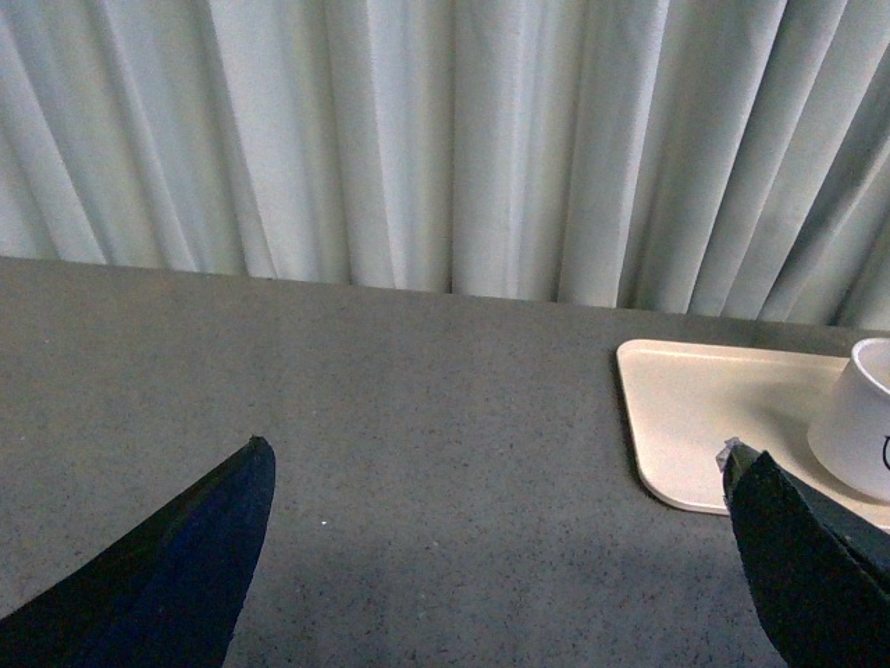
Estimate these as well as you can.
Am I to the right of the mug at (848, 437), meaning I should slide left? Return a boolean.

False

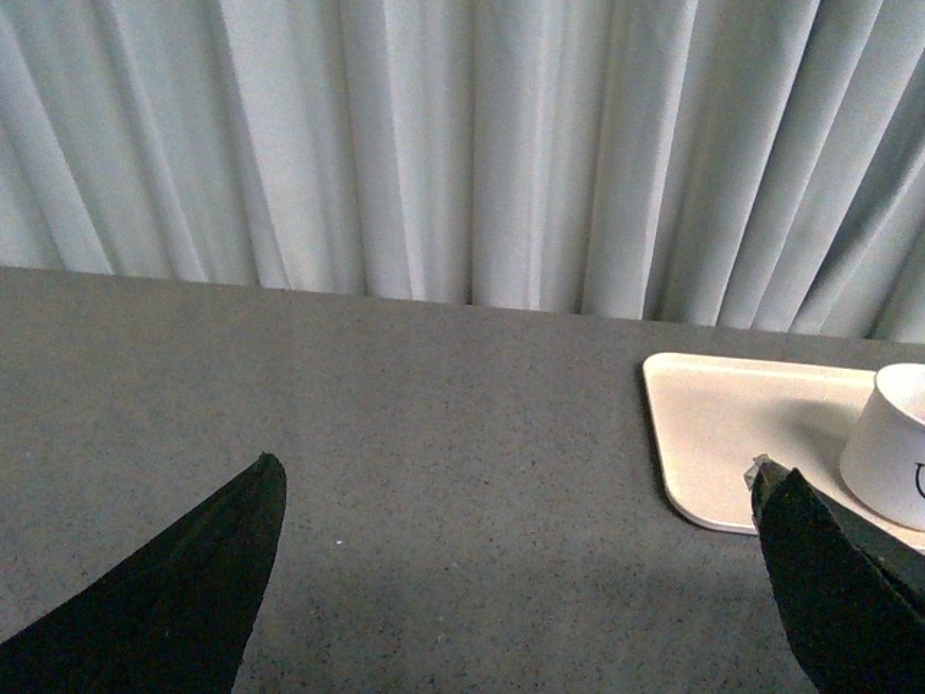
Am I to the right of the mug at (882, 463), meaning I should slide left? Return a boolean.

False

